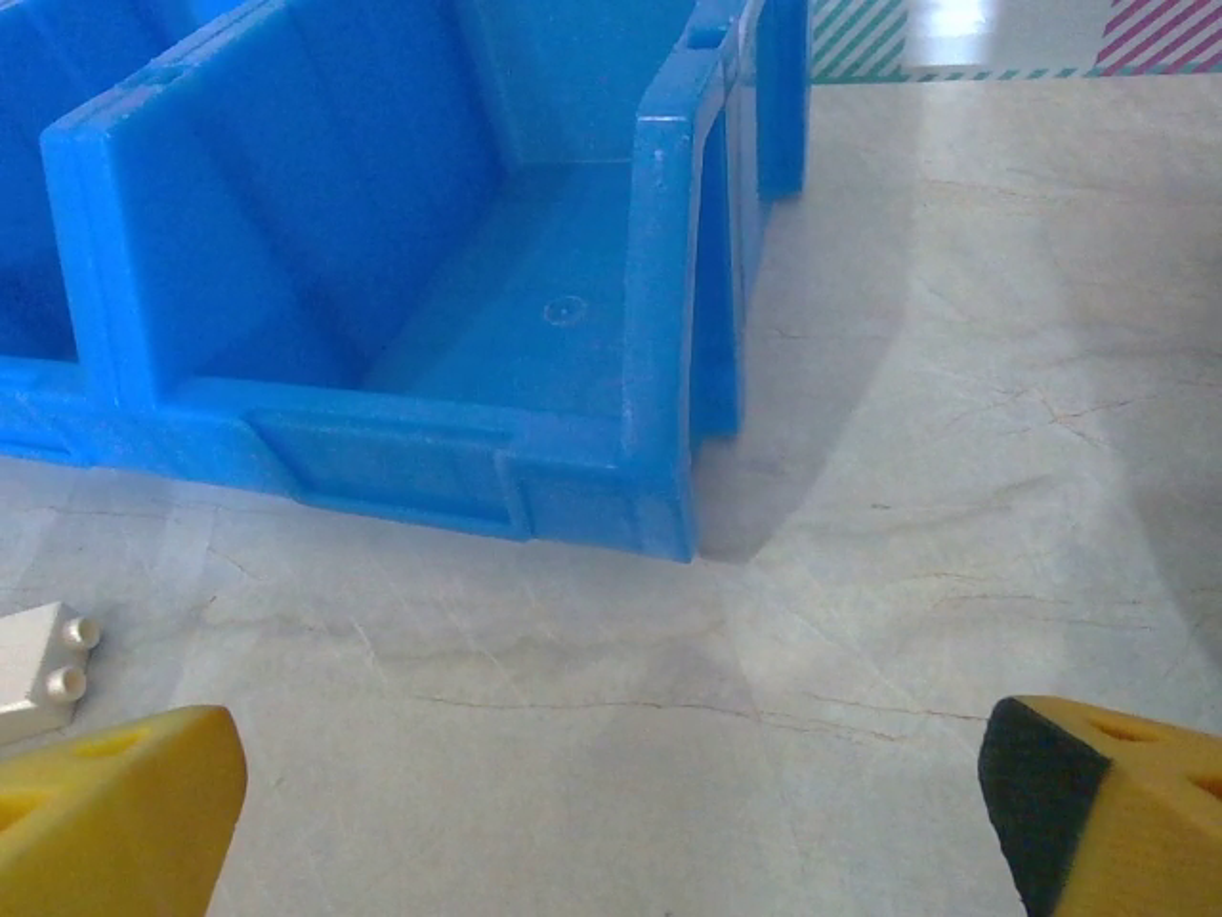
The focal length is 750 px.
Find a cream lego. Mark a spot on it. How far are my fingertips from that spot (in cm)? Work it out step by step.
Where the fingertips would meet: pixel (614, 744), depth ≈ 9.3 cm
Cream lego: pixel (39, 669), depth ≈ 19.7 cm
Ahead = object depth − fingertip depth = 19.7 − 9.3 = 10.4 cm
Right of the fingertips ≈ -15.1 cm
Down from the fingertips ≈ 2.0 cm
Total distance = √(ahead² + right² + down²) = √(10.4² + (-15.1)² + 2.0²) = 18.4 cm
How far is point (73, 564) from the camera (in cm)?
24.2
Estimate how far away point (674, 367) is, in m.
0.146
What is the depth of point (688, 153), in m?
0.133
